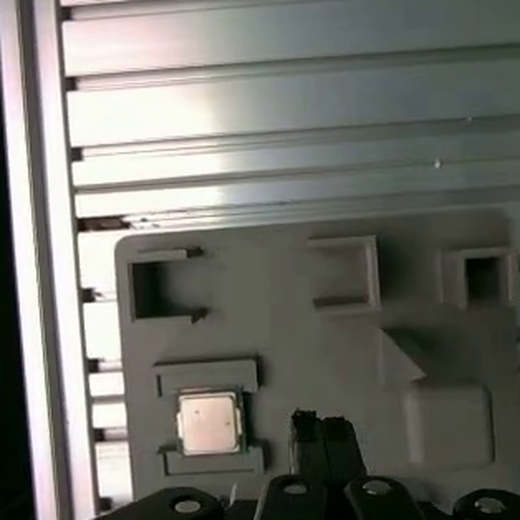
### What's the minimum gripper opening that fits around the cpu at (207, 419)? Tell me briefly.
Best guess: 3.4 cm.

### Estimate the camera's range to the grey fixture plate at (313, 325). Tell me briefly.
That's 36.1 cm.

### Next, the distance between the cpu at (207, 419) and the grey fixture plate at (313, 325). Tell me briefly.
Just about 7.6 cm.

